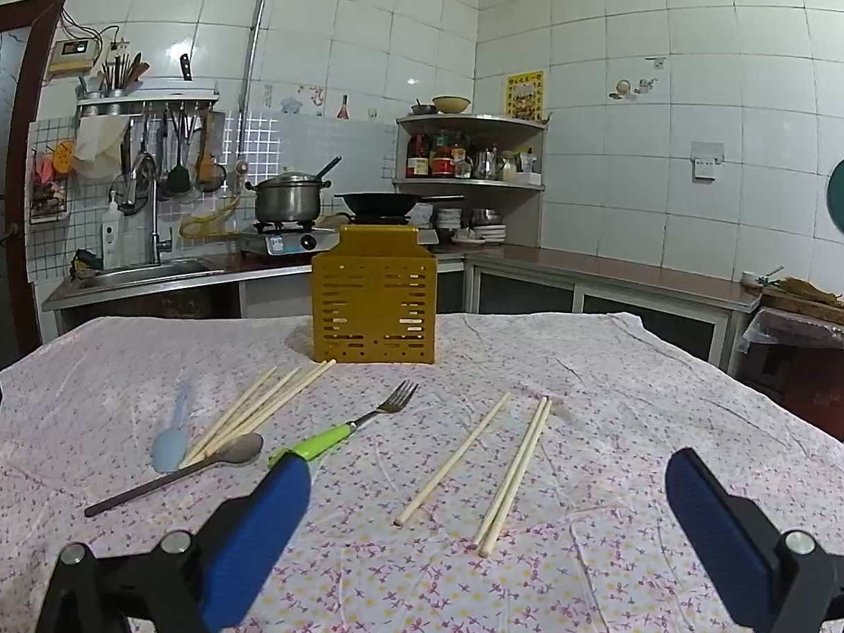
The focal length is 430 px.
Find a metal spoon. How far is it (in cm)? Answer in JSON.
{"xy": [238, 452], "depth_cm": 28.7}
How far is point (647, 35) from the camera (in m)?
1.55
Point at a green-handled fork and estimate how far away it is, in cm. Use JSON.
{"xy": [316, 445], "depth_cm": 31.0}
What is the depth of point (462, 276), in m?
1.74
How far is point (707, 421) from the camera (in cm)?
38.8
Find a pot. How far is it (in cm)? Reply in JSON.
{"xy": [288, 196], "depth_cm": 129.8}
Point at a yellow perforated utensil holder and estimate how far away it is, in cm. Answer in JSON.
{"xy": [373, 288], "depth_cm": 49.3}
